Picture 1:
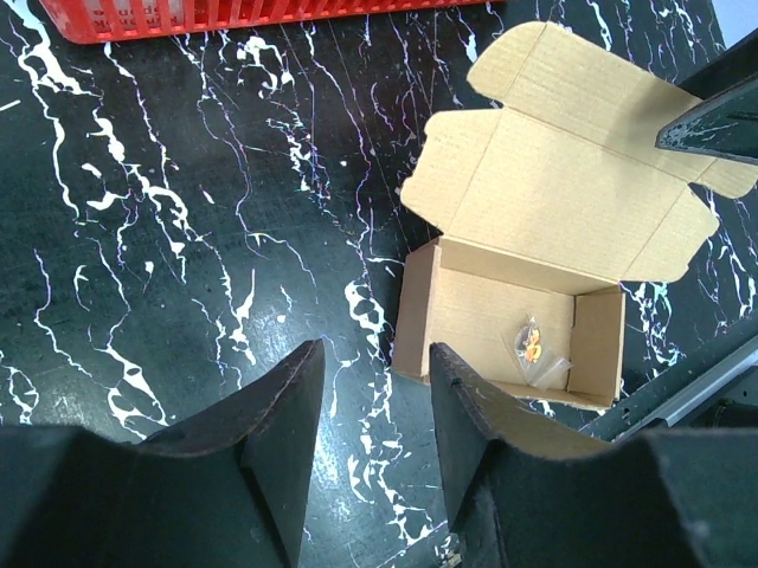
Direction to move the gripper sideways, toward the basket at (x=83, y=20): left.
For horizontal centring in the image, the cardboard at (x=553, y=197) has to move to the left.
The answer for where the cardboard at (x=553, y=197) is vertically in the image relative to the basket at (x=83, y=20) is down.
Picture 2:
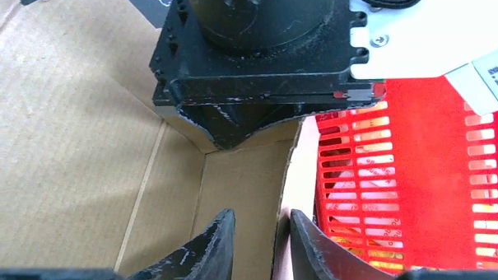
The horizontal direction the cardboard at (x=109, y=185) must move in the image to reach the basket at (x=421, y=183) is right.
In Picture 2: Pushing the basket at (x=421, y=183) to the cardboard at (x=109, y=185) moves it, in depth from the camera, closer
